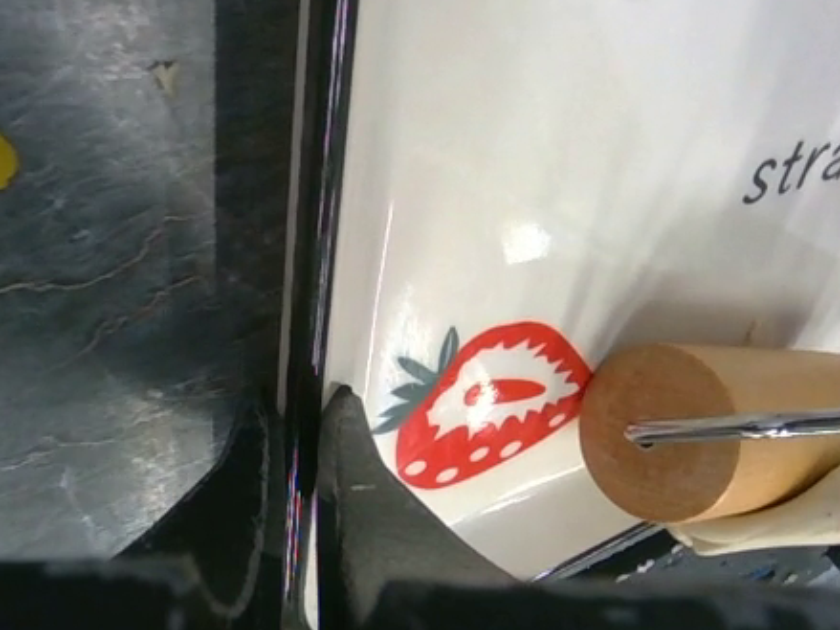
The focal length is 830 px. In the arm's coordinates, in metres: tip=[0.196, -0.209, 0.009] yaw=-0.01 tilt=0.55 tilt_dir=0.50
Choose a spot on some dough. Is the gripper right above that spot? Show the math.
Dough: pixel (831, 506)
Where the gripper would land: (295, 398)
Gap right in the image ≈ 0.109 m
Gap up in the image ≈ -0.040 m
Image right, in the arm's axes = (cos(yaw), sin(yaw)) = (cos(-0.01), sin(-0.01)) = (1.000, -0.010)
Image up, in the arm's axes = (-sin(yaw), cos(yaw)) = (0.010, 1.000)
Move = gap right · image right + gap up · image up = 0.109 · (1.000, -0.010) + (-0.040) · (0.010, 1.000) = (0.109, -0.041) m
New position = tip + move = (0.196, -0.209) + (0.109, -0.041) = (0.305, -0.250) m
Length of the move = √(0.109² + (-0.041)²) = 0.116 m
Lined up (within 0.02 m)? 0.116 ≥ 0.02, so no
